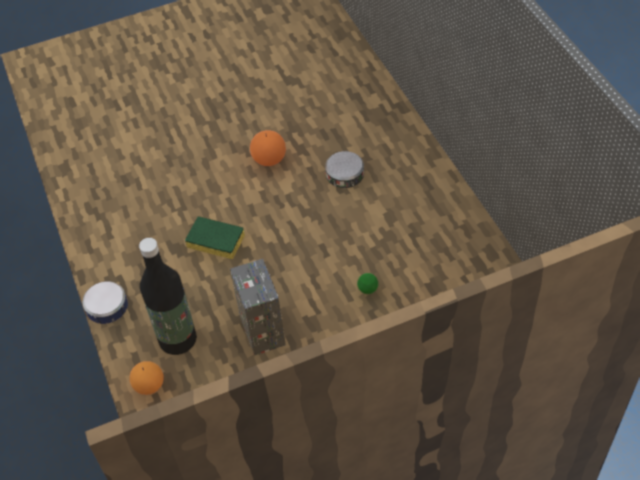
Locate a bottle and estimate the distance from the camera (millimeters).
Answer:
(166, 302), 1729 millimeters

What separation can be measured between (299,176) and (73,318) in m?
1.197

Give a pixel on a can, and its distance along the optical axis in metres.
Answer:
(105,302), 1.910 metres

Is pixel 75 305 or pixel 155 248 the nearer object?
pixel 155 248

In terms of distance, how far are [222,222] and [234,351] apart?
0.305 m

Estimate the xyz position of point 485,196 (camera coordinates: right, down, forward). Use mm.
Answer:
(348, -92, 2026)

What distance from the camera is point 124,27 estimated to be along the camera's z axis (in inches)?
97.83

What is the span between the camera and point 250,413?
123.9 cm

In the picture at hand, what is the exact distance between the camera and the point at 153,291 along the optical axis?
1.712 metres

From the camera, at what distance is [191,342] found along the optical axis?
186.4cm

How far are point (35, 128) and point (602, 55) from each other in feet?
7.337

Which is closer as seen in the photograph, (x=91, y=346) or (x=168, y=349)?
(x=168, y=349)

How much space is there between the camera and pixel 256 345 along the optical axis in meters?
1.832

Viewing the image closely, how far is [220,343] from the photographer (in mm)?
1878

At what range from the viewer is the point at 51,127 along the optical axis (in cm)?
227.3

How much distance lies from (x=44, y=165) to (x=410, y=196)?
83.6 centimetres

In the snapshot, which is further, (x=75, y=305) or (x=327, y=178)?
(x=75, y=305)

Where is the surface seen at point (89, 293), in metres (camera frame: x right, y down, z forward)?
(-0.461, 0.107, 1.926)

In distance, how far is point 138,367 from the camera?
70.44 inches
